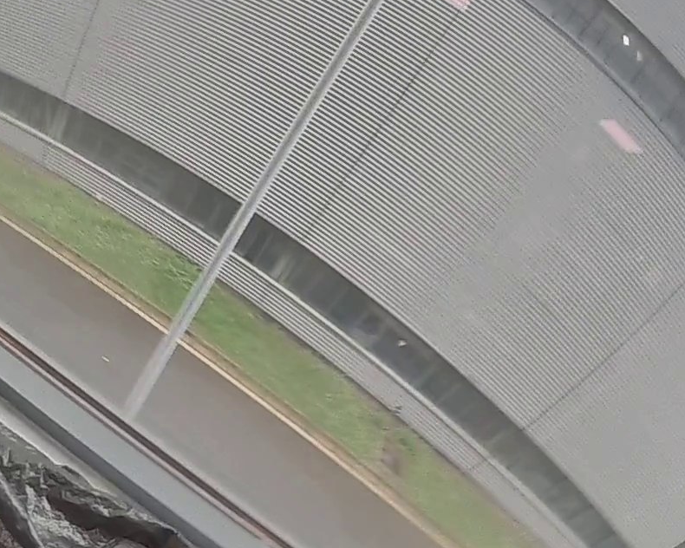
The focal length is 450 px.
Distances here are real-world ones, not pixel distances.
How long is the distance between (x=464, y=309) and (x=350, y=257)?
143 millimetres

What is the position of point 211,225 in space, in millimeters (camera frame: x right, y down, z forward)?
(-155, -64, 548)

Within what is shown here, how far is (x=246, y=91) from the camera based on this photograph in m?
0.505

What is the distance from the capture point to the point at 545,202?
507 mm

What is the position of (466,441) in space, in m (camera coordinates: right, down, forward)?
(0.173, 0.209, 0.588)

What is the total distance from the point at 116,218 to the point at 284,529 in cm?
56.0

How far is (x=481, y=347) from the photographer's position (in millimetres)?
552

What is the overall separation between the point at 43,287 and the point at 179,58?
390 millimetres

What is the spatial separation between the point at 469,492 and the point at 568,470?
0.458 ft

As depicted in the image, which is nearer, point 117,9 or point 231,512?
point 117,9

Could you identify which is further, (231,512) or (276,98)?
(231,512)

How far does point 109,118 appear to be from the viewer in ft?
1.711

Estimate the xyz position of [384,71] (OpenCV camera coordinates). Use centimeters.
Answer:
(5.2, -21.1, 49.0)

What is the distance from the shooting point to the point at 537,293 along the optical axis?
0.533 meters

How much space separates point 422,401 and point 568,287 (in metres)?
0.220

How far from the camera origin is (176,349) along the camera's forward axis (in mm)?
600

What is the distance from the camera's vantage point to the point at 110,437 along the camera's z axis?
0.634 metres

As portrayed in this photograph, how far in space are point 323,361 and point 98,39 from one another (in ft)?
1.619

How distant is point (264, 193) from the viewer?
0.532 metres

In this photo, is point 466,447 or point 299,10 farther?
point 466,447

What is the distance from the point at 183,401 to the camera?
24.59 inches
